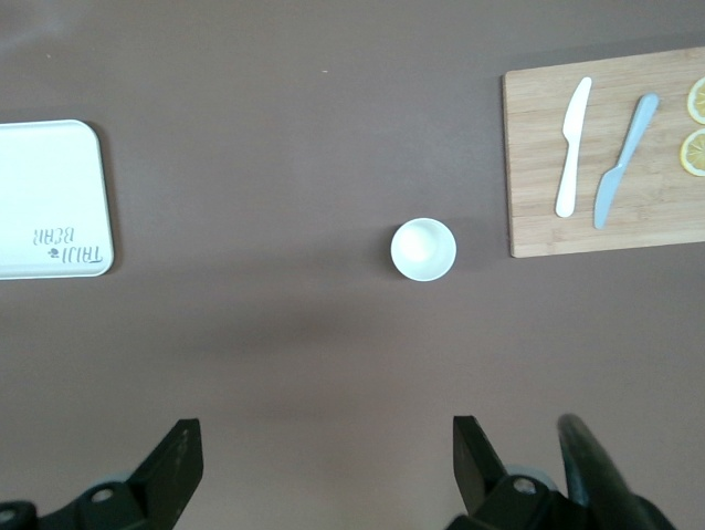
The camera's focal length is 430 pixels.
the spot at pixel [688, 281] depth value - 22.4 inches
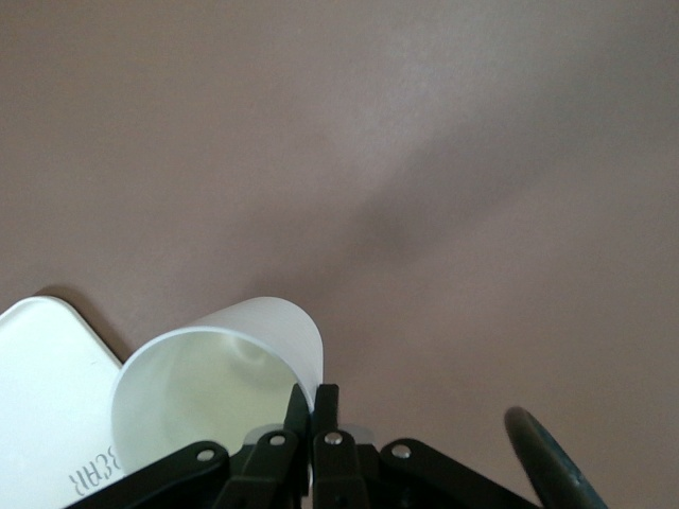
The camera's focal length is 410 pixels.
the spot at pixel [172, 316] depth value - 13.7 inches
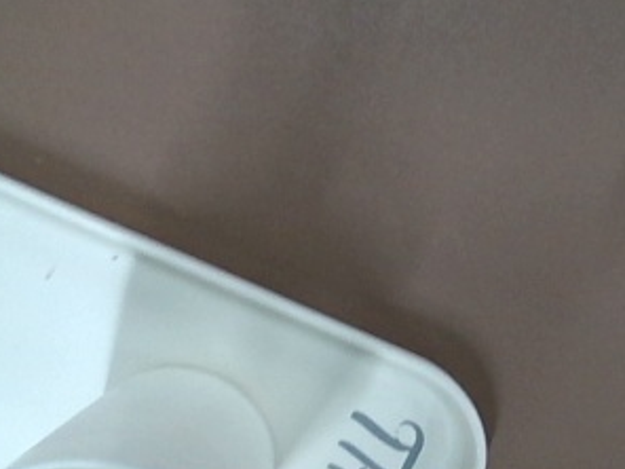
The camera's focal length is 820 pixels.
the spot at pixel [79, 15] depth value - 9.1 inches
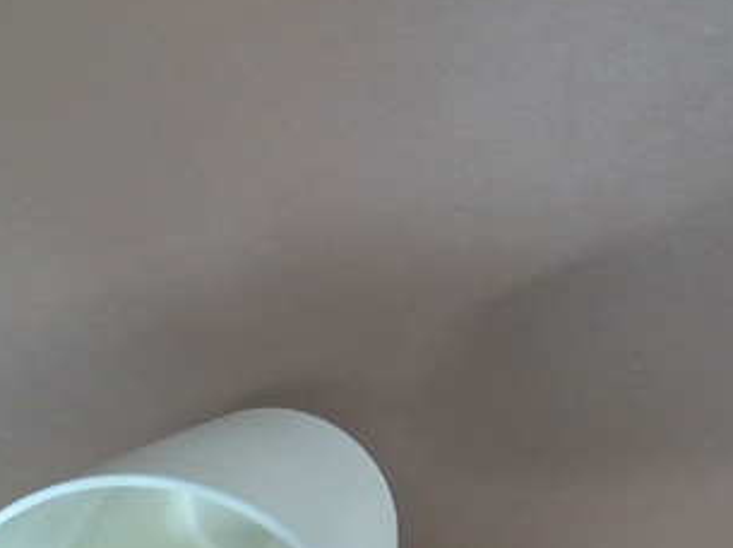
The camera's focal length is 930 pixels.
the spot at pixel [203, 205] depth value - 11.4 inches
